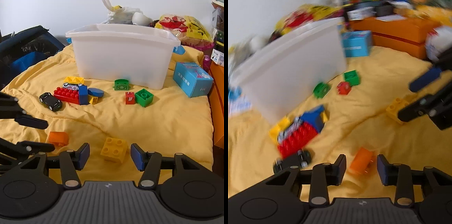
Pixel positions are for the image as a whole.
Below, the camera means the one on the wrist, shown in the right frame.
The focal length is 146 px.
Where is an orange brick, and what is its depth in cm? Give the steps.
Pixel: (361, 161)
Opposite edges: (355, 176), (368, 150)
Span in the image = √((368 − 355)² + (176 − 150)²) = 29 px
True span ≈ 3.9 cm
Depth = focal length × true span ÷ span in the image = 146 × 3.9 ÷ 29 = 19.6 cm
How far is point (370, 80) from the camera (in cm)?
30.9
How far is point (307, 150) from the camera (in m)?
0.214
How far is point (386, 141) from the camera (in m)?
0.203
